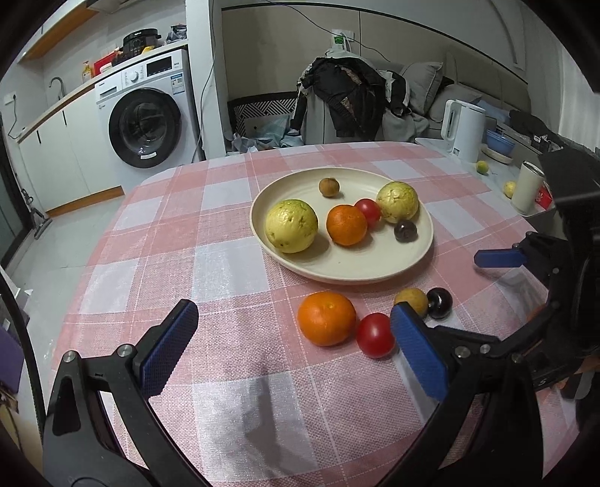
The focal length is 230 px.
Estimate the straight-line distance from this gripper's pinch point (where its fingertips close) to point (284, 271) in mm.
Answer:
83

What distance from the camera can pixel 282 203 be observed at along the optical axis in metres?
0.204

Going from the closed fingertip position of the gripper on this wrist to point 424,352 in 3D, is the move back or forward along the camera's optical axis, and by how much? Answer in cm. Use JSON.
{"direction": "back", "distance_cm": 5.9}

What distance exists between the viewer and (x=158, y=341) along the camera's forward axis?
0.072 m

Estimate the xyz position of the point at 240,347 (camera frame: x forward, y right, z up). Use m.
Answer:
(0.154, -0.040, -0.085)

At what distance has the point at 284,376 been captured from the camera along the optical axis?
0.448ft

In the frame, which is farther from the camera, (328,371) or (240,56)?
(240,56)

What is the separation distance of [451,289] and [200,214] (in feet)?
1.006

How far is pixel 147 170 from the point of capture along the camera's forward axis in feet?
3.830

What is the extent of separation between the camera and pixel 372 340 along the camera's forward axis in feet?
0.442

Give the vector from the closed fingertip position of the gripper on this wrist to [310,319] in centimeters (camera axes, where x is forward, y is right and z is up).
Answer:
(1.7, 1.1, -2.3)

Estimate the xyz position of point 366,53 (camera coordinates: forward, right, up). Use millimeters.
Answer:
(1466, 630, 1568)

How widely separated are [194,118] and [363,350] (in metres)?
1.347

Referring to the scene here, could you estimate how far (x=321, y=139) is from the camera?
1163mm

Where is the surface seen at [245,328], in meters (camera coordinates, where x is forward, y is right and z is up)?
(0.167, -0.038, -0.074)

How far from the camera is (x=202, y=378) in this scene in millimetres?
132

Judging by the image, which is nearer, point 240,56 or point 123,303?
point 123,303

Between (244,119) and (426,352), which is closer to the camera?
(426,352)

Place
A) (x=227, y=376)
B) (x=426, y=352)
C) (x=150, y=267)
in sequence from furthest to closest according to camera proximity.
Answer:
(x=150, y=267) > (x=227, y=376) > (x=426, y=352)

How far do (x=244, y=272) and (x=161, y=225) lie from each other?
153 millimetres

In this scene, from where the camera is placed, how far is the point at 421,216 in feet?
0.778

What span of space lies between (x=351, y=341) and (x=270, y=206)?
7.03 inches

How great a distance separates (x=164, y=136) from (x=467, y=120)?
1.490m

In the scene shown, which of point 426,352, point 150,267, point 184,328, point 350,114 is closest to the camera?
point 426,352

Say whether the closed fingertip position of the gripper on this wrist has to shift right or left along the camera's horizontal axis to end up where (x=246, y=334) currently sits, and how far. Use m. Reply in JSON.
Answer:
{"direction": "left", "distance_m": 0.037}

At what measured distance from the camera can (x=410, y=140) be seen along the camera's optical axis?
115.1 cm

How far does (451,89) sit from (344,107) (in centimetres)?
116.6
